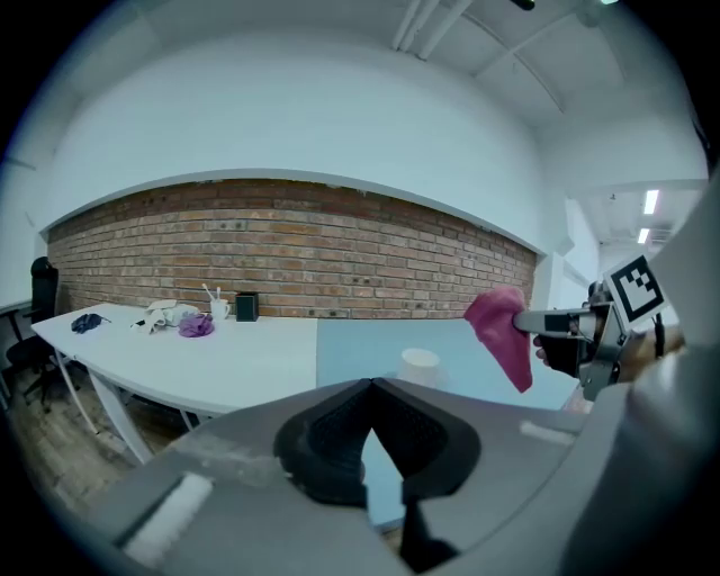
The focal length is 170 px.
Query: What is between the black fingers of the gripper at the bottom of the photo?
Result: Nothing, it's empty
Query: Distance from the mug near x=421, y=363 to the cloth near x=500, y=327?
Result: The distance separating the cloth near x=500, y=327 and the mug near x=421, y=363 is roughly 0.160m.
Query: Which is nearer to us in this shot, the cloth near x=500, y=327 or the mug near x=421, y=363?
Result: The nearer to the camera, of the cloth near x=500, y=327 and the mug near x=421, y=363, is the cloth.
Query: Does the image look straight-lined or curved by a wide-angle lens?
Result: Curved, like a fisheye lens
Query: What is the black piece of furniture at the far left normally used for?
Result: Sitting on
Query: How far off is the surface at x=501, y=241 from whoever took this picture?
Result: Seen from the camera, the surface at x=501, y=241 lies at a depth of 1.036m.
